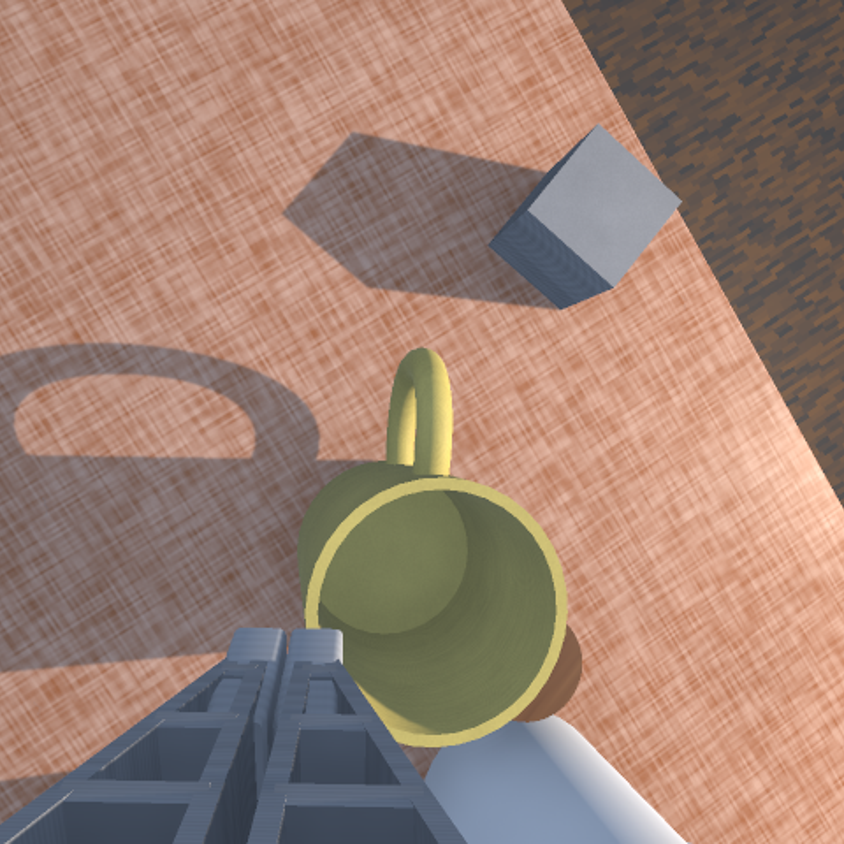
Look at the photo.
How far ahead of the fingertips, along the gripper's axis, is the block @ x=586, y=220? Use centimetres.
14
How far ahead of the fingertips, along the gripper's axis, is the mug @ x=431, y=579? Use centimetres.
13
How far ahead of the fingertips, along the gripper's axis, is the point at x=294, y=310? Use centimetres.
16
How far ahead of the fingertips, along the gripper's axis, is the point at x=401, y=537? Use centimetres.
14
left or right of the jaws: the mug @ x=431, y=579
right
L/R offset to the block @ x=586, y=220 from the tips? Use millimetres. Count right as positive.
+82
